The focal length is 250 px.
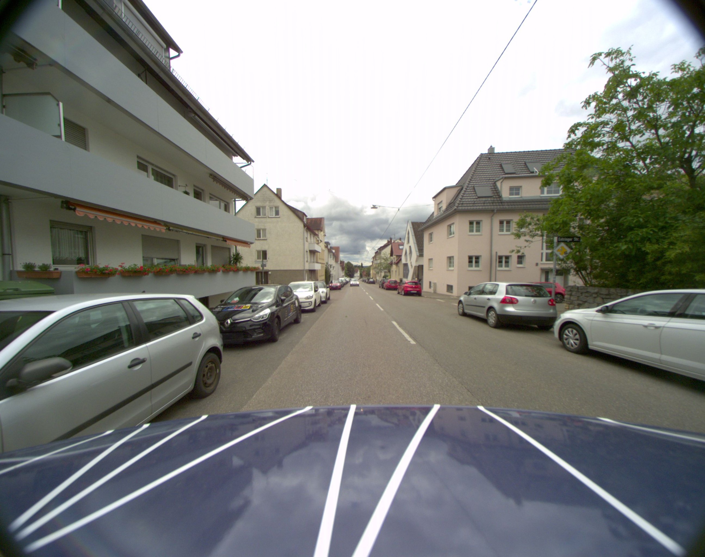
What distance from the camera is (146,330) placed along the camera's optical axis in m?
2.93

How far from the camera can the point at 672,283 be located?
22.5 ft

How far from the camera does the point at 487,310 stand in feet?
26.2

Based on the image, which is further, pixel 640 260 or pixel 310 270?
pixel 310 270

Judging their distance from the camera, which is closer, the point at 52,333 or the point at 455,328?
the point at 52,333

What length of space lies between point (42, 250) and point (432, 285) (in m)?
26.0

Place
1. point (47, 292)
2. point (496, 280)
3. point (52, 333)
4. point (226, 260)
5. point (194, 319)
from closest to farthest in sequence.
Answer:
point (52, 333) < point (194, 319) < point (47, 292) < point (226, 260) < point (496, 280)

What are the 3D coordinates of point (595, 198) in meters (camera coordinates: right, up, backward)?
(7.68, 2.63, -7.88)

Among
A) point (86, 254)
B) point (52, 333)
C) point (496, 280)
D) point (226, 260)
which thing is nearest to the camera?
point (52, 333)

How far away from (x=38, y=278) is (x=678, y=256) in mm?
15023

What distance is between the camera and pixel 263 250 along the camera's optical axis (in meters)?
30.4

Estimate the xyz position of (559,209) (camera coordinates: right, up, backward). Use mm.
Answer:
(8064, 2831, -9712)

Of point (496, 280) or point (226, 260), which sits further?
point (496, 280)

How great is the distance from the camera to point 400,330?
26.0ft

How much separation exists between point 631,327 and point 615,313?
17.4 inches

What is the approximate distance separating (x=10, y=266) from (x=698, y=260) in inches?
651

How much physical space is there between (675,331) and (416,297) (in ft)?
61.4

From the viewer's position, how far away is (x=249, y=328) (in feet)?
17.9

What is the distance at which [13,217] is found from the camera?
545 cm

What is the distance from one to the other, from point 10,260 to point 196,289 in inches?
176

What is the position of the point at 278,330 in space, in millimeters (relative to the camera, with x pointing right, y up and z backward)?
(-1988, -1297, -6565)

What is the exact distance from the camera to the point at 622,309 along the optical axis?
434 centimetres

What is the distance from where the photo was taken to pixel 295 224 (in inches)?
1184
